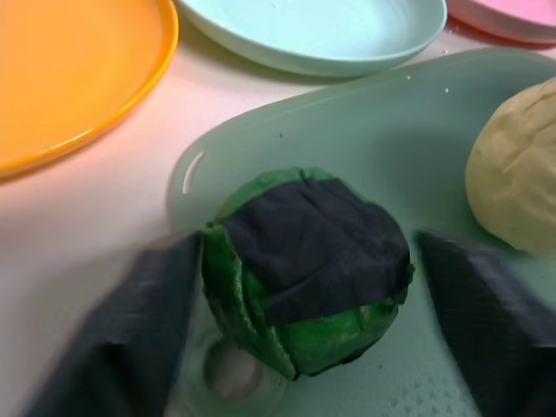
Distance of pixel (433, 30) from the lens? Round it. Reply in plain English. 22 centimeters or so.
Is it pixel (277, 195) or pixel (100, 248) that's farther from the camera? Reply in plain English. Pixel (100, 248), I'd say.
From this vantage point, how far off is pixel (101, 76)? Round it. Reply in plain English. 17 centimeters from the camera.
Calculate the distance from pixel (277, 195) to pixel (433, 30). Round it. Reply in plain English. 20 centimeters or so.
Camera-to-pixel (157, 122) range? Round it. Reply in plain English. Approximately 16 centimeters.
